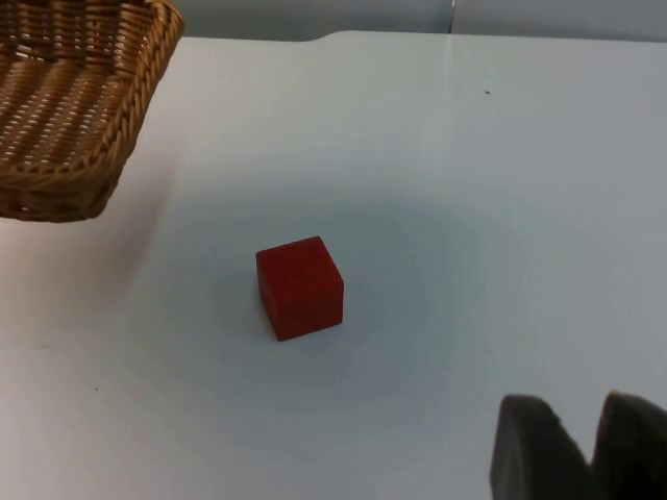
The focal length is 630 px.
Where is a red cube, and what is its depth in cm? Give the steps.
Location: (299, 285)
Opposite edges: (287, 244), (314, 332)
Size in pixels = sqrt((314 - 287)^2 + (332 - 244)^2) = 92 px
True size: about 6.7 cm
Depth = focal length * true size / size in pixels = 630 * 6.7 / 92 = 45.9 cm
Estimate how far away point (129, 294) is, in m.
0.492
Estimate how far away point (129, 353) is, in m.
0.455
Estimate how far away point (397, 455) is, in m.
0.404
